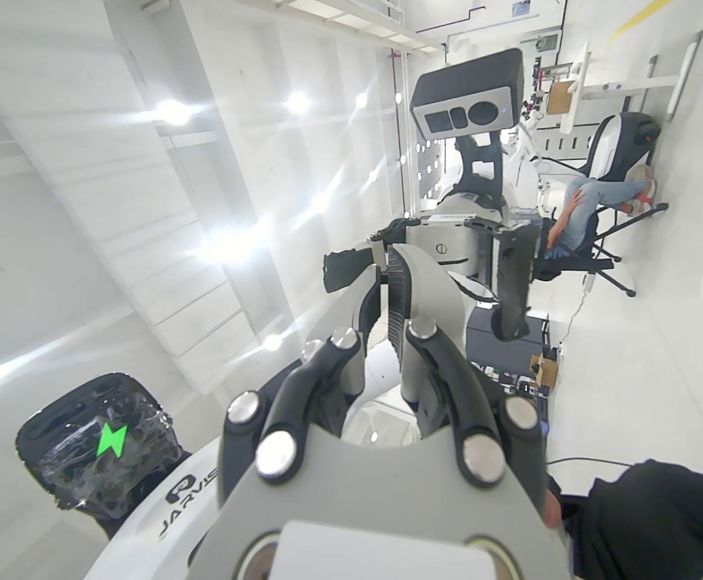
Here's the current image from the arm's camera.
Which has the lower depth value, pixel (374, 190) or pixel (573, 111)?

pixel (573, 111)

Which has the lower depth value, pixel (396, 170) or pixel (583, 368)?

pixel (583, 368)

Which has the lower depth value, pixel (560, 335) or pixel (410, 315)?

pixel (410, 315)

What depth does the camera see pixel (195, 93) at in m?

around 3.85 m

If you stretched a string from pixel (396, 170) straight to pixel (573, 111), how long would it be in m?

around 5.27 m

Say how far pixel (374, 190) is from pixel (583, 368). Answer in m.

around 5.22 m

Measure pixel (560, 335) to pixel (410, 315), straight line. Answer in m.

around 4.56 m

